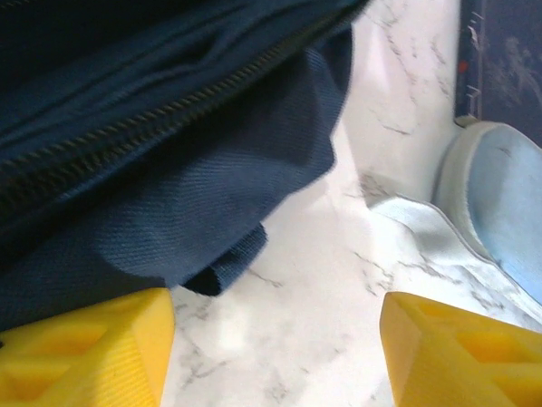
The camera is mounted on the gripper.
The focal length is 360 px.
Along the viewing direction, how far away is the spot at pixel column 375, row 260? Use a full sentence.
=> The distance from the camera to the spot at pixel column 375, row 260 comes out to 6.9 inches.
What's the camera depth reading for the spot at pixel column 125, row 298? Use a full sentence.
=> The spot at pixel column 125, row 298 lies at roughly 3.3 inches from the camera.
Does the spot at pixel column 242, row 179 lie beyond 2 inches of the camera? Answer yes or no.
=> Yes
